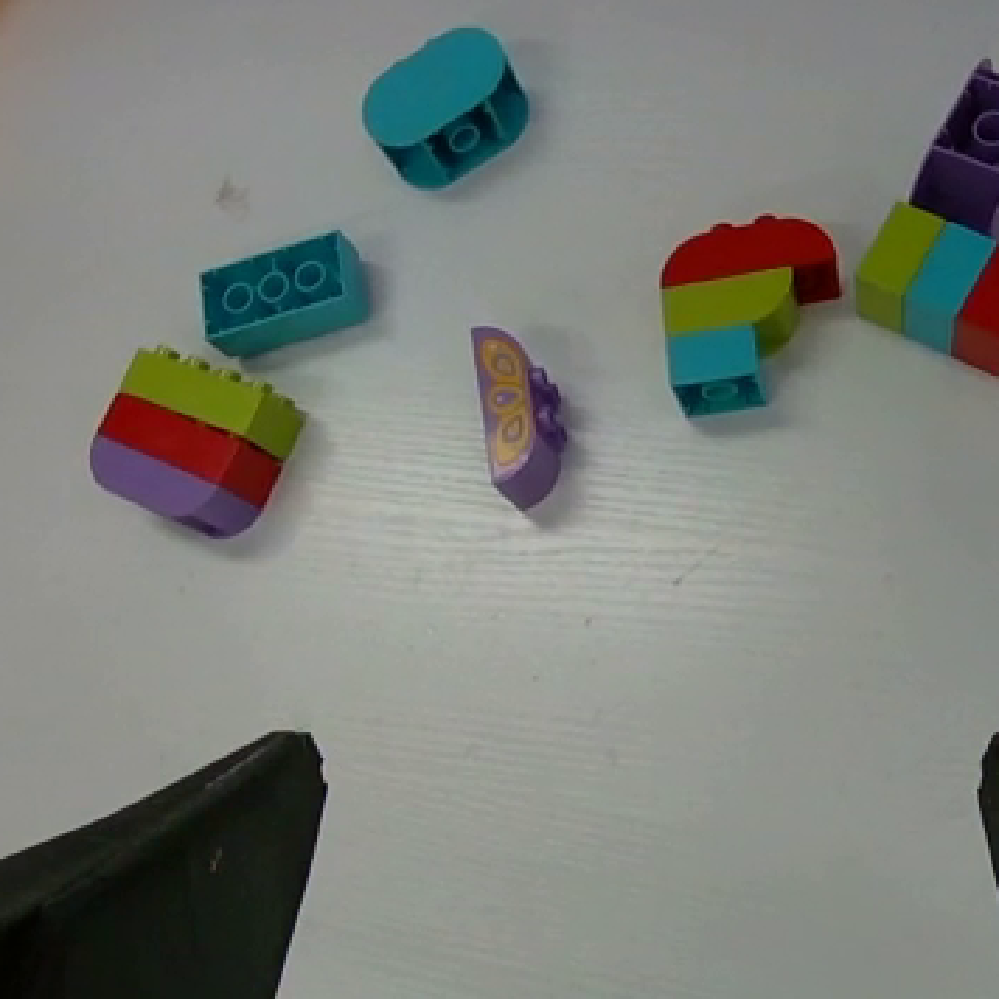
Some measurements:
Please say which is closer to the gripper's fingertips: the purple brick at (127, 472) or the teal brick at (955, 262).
The teal brick
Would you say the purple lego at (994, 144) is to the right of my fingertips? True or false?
True
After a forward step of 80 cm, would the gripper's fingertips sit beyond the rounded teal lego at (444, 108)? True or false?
True
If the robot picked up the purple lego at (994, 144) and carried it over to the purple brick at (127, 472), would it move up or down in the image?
Down
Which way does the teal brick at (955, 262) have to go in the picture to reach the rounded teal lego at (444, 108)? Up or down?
Up
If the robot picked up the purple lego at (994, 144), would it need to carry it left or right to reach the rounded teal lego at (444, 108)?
Left
